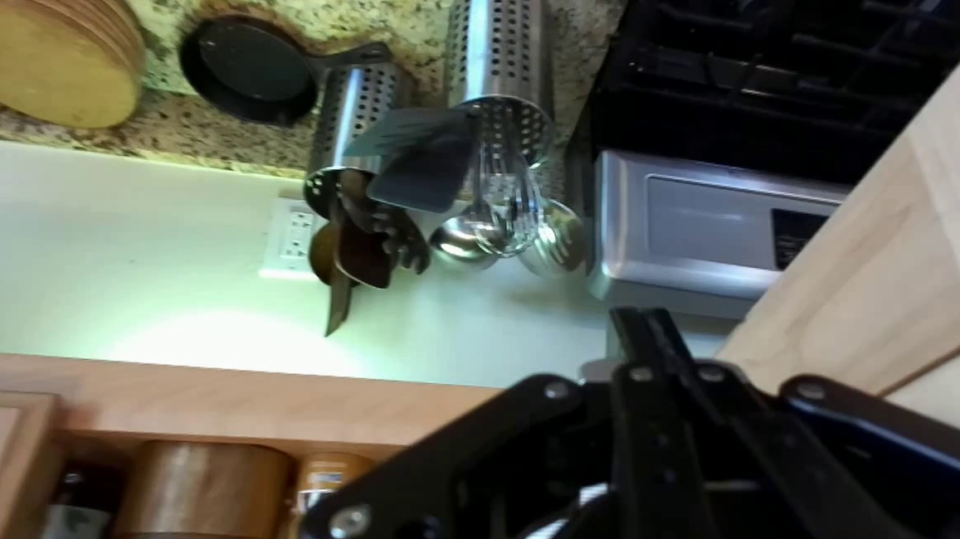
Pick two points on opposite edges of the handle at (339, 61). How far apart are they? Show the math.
Real size: about 10.0 cm
Opposite edges: (310, 67), (390, 51)
Size in the image = sqrt((390 - 310)^2 + (67 - 51)^2) = 82 px
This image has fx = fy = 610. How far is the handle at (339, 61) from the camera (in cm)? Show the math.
Distance = focal length * real size / size in the image = 610 * 10.0 / 82 = 74.4 cm
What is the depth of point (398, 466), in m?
0.097
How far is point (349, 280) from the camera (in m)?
0.663
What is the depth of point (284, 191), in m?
0.790
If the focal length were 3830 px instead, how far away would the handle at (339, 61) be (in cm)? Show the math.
Distance = focal length * real size / size in the image = 3830 * 10.0 / 82 = 467.1 cm
